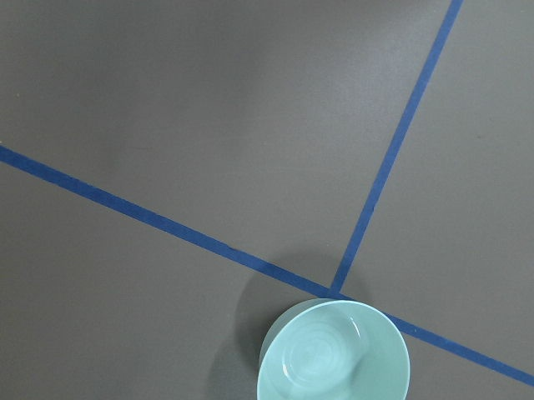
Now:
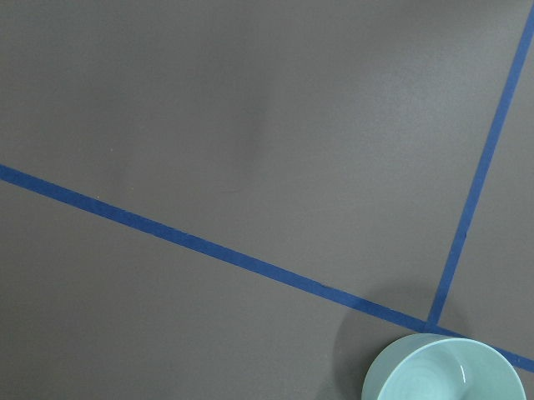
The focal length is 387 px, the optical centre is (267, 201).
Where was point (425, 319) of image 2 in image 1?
[328, 286]
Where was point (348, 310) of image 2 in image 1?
[253, 273]
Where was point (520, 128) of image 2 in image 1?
[433, 111]
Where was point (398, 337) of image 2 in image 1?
[300, 301]
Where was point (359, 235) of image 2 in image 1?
[269, 201]
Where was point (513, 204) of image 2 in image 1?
[421, 183]
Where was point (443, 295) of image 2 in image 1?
[347, 264]
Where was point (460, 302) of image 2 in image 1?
[364, 273]
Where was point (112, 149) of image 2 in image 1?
[18, 94]
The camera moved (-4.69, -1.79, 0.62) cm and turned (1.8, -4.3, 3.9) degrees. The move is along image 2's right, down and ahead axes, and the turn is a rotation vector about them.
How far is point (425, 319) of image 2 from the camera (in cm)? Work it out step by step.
Same point in image 1: (328, 286)
Lens distortion: small
Without the rotation = (328, 286) rotated by (-1.8, 4.3, -3.9) degrees = (365, 295)
Parallax in x = 365 - 425 = -60 px
Pixels from centre = 365 - 267 = 98 px
Depth = (focal length * move right - pixels from centre * move ahead) / parallax = (387 * (-4.69) - 98 * 0.62) / (-60) = (-1815.03 - 60.76) / (-60) = -1875.79 / (-60) = 31.3 cm
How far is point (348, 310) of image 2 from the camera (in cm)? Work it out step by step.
Same point in image 1: (253, 273)
Lens distortion: small
Without the rotation = (253, 273) rotated by (-1.8, 4.3, -3.9) degrees = (287, 285)
Parallax in x = 287 - 348 = -61 px
Pixels from centre = 287 - 267 = 20 px
Depth = (focal length * move right - pixels from centre * move ahead) / parallax = (387 * (-4.69) - 20 * 0.62) / (-61) = (-1815.03 - 12.4) / (-61) = -1827.43 / (-61) = 30.0 cm
